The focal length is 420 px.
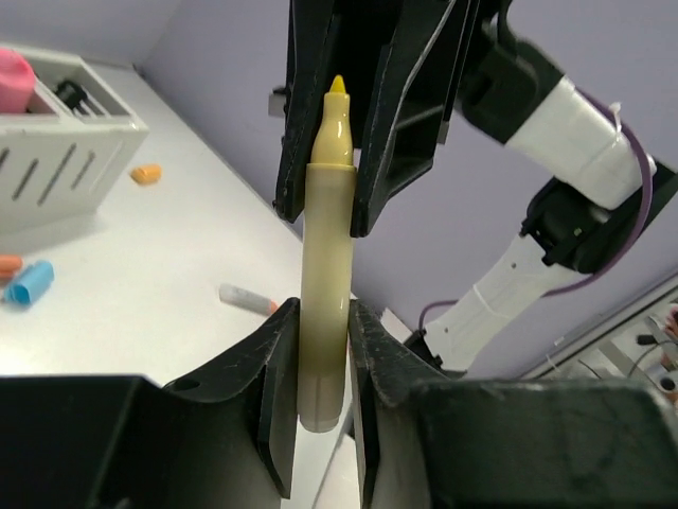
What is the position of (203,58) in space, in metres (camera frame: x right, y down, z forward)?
(-0.279, -0.407, 0.832)

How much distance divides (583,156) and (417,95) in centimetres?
24.6

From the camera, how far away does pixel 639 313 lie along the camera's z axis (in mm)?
747

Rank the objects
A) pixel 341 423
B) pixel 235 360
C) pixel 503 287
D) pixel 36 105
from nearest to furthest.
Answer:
pixel 235 360 → pixel 36 105 → pixel 503 287 → pixel 341 423

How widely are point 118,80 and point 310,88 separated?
782 millimetres

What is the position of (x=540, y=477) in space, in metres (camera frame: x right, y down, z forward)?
(0.014, 0.016, 0.030)

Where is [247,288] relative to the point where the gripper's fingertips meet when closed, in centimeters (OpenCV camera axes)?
(-12.9, 2.5, 44.3)

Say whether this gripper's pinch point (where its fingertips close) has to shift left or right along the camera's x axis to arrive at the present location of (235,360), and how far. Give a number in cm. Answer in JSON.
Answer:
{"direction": "left", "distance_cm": 1.7}

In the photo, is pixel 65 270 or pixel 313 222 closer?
pixel 313 222

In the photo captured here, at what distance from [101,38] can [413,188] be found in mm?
629

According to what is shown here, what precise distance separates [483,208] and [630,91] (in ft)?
0.957

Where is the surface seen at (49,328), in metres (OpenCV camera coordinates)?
(-0.252, 0.058, 0.353)

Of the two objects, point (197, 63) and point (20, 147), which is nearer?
point (20, 147)

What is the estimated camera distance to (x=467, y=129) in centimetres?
74.8

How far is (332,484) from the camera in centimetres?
45.8

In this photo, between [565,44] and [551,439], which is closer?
[551,439]

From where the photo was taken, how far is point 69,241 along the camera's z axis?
42.8 cm

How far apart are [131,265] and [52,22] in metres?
0.471

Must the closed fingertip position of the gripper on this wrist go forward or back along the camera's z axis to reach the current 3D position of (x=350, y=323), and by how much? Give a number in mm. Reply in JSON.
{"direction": "back", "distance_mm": 28}

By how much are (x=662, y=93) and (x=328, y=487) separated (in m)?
0.765

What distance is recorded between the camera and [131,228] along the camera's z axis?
506 millimetres

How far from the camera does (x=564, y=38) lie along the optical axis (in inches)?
26.38

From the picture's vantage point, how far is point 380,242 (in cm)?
84.9

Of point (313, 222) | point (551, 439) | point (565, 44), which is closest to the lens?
point (551, 439)

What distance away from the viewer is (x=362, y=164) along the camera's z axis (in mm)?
113

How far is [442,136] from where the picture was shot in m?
0.182

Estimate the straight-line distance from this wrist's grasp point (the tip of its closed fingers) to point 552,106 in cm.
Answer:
23.5
